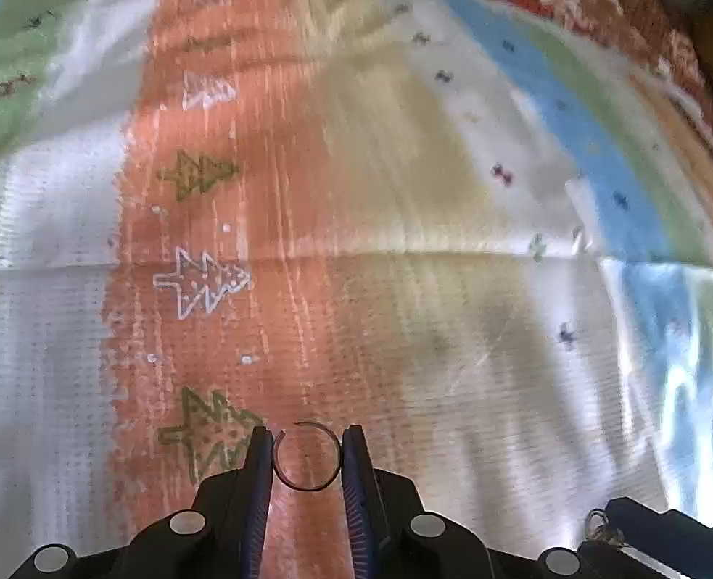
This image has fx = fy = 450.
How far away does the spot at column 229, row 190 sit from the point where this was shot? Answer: It's 22.0 centimeters away.
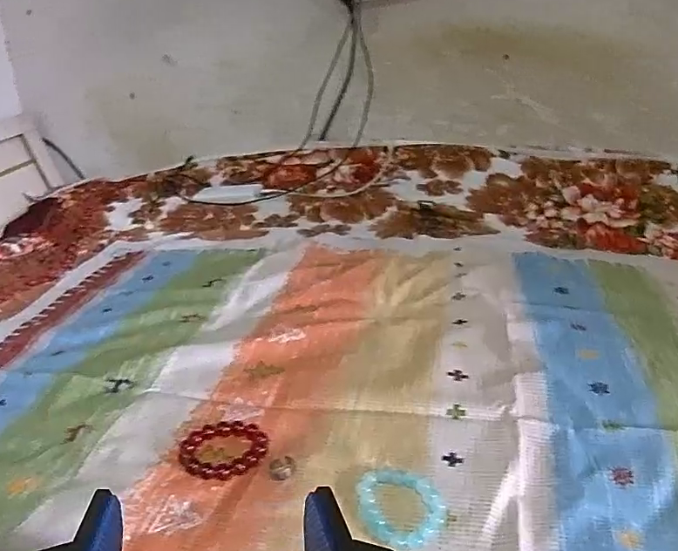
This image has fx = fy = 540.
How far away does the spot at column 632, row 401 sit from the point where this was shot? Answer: It's 44.2 centimeters away.
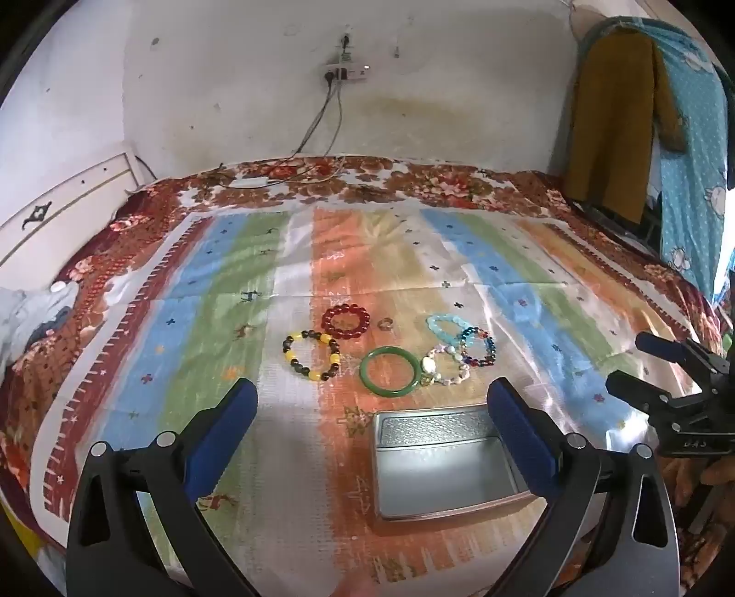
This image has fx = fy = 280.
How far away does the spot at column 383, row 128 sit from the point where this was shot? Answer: It's 100.1 centimeters away.
